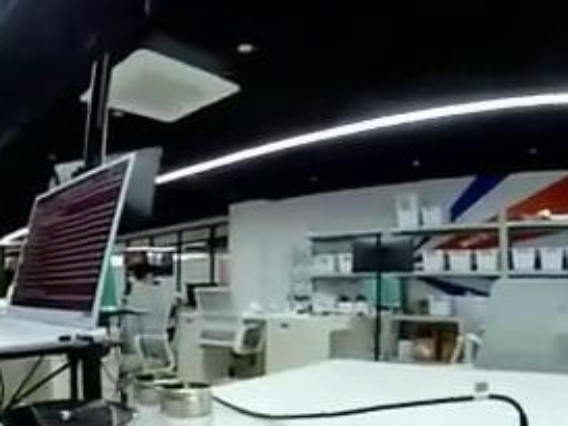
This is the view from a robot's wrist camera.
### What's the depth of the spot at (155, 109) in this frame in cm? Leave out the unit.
356

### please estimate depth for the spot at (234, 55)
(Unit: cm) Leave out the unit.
311

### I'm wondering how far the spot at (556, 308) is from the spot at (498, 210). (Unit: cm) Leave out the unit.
398

